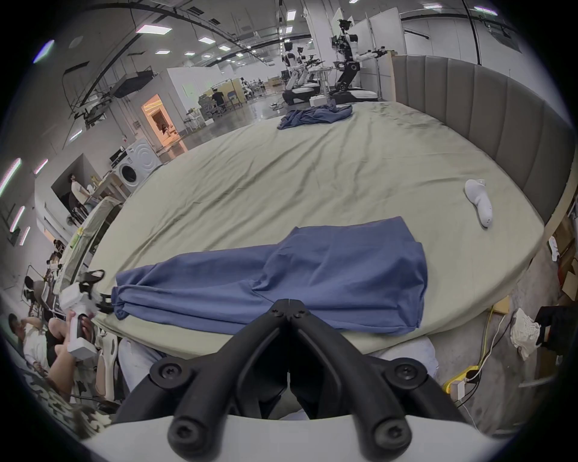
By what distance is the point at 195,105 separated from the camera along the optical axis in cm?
468.9

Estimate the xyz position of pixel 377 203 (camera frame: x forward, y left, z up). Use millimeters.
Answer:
(292, -167, 53)

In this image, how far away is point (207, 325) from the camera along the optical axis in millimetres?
212

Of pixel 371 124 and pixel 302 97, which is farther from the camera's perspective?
pixel 302 97

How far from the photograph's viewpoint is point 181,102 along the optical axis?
433.2 cm

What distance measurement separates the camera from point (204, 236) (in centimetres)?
34.8

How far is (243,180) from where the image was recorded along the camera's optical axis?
45.3 centimetres

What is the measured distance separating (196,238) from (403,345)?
42.2 centimetres

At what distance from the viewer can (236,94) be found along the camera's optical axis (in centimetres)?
490.3

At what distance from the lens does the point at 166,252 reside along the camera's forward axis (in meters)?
0.349

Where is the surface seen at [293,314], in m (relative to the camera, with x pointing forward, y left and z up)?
(0.086, -0.003, -0.045)

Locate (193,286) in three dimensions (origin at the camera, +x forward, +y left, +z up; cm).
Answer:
(25.5, 16.3, -9.5)

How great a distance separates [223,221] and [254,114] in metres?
4.385

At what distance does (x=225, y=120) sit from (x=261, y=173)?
199.16 inches

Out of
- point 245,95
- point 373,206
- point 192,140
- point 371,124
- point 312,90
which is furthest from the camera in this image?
point 245,95

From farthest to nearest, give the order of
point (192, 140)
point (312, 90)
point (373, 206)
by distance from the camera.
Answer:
point (192, 140) > point (312, 90) > point (373, 206)

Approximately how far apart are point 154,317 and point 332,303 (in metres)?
0.318

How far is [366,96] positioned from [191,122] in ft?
19.357

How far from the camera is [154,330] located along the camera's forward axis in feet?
0.723

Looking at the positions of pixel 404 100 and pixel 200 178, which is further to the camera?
pixel 404 100

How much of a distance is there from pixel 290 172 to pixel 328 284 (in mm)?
314

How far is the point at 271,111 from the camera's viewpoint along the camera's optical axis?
3.252 m

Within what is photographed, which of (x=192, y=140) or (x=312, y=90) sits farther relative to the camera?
(x=192, y=140)
